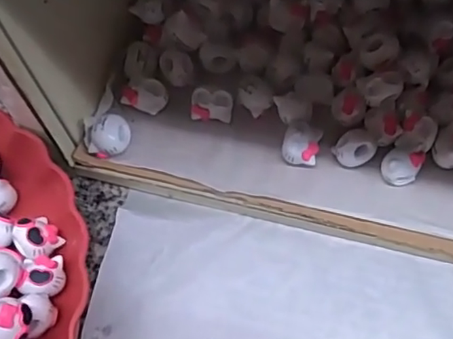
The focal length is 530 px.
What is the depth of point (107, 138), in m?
0.319
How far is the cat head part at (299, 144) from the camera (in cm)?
32.7
